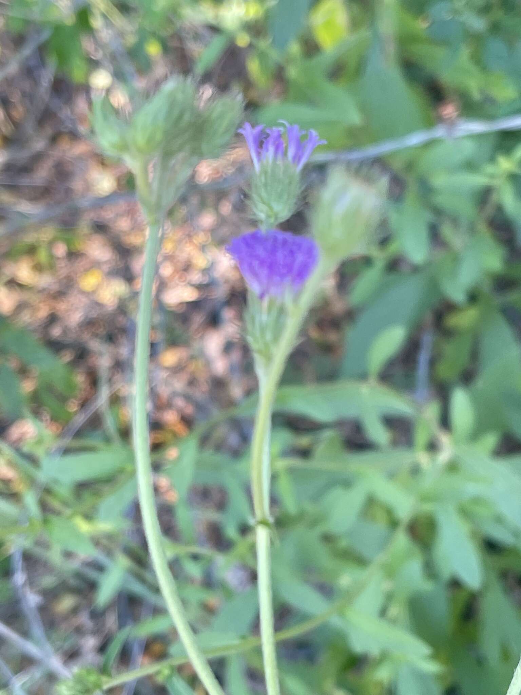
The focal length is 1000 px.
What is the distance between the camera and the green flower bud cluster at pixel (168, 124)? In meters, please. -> 0.16 meters
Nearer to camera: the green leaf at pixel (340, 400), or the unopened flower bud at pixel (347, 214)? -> the unopened flower bud
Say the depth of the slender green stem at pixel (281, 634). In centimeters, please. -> 19 centimeters
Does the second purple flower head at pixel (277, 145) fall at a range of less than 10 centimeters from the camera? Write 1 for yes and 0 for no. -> 0
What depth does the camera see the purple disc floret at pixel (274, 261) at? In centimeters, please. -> 16 centimeters
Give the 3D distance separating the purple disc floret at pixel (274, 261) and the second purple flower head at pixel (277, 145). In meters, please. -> 0.02 meters
